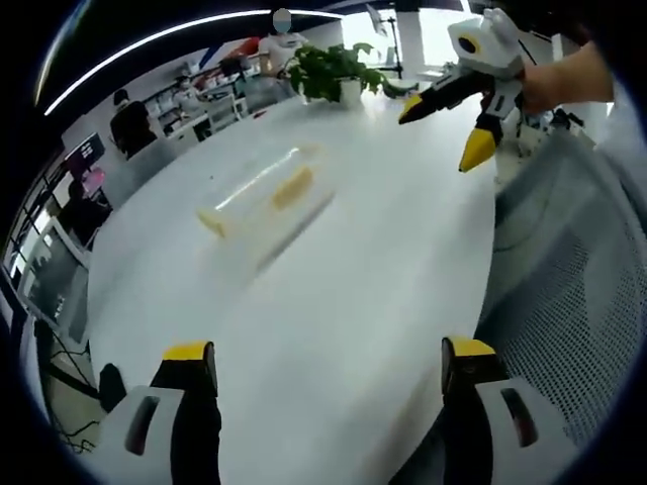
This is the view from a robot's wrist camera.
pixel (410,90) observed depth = 70.2 cm.
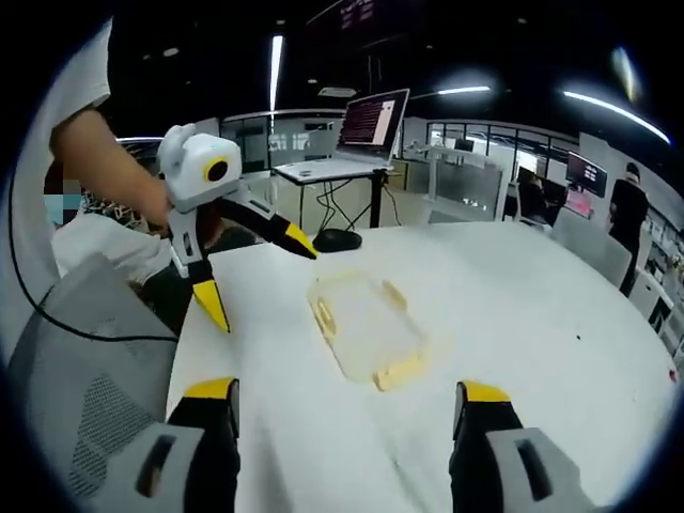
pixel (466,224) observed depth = 61.2 cm.
